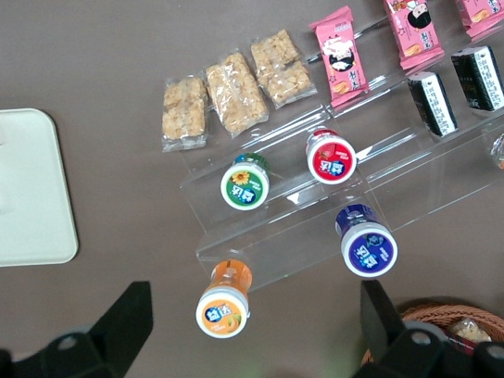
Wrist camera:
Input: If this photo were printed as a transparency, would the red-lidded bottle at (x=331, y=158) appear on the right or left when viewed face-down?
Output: Left
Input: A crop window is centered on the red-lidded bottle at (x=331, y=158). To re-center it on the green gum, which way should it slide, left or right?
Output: Left
